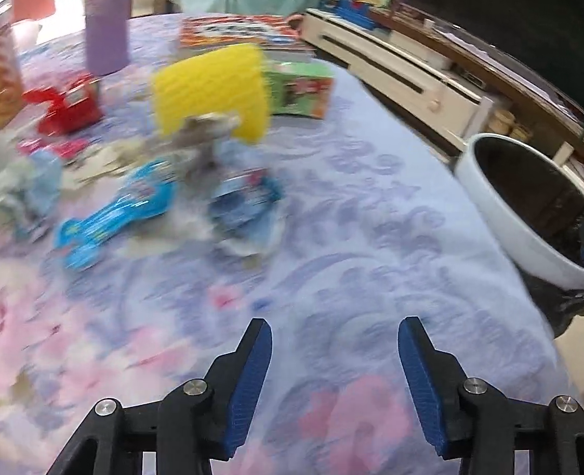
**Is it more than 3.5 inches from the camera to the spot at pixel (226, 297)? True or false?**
True

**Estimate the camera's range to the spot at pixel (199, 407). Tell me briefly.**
Its depth is about 2.7 inches.

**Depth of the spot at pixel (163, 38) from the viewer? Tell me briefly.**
That's 16.6 inches.

